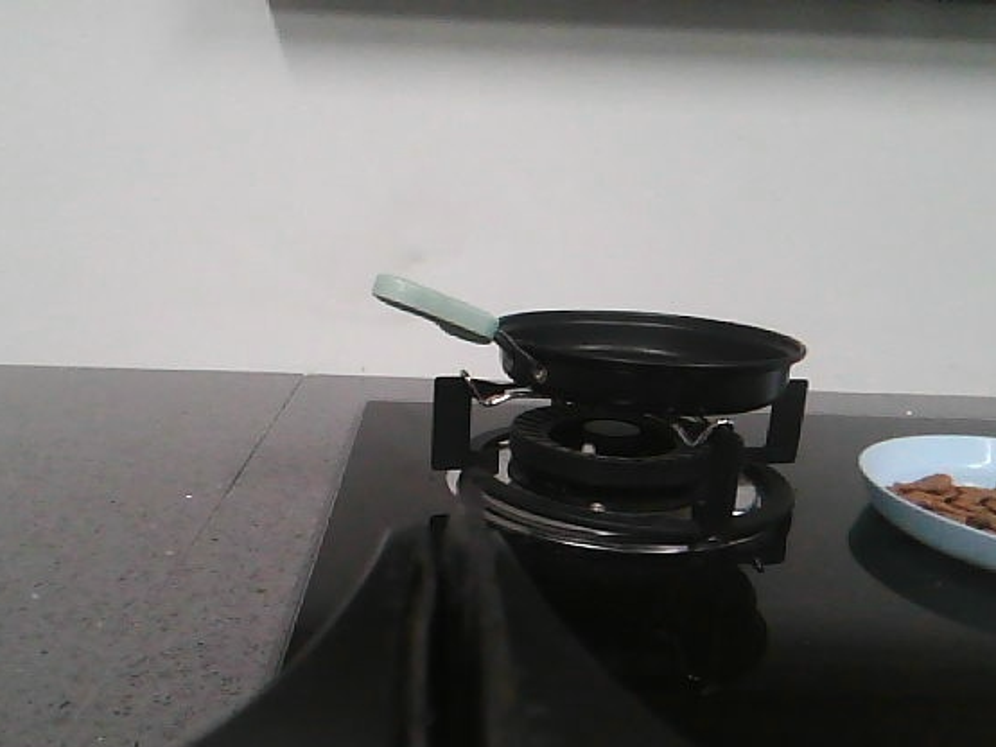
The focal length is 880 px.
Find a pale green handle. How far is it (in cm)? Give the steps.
Pixel: (472, 324)
Opposite edges: (375, 283), (495, 333)
Apparent size = √((495 − 375)² + (333 − 283)²) = 130 px
Physical size ≈ 6.4 cm
Depth = focal length × physical size / apparent size = 880 × 6.4 / 130 = 43.3 cm
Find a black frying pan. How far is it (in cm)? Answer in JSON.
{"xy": [652, 381], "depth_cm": 39.4}
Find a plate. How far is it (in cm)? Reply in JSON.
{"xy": [986, 462], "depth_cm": 52.2}
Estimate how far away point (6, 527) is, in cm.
42.6
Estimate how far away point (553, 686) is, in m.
0.080
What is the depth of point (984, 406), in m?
0.720
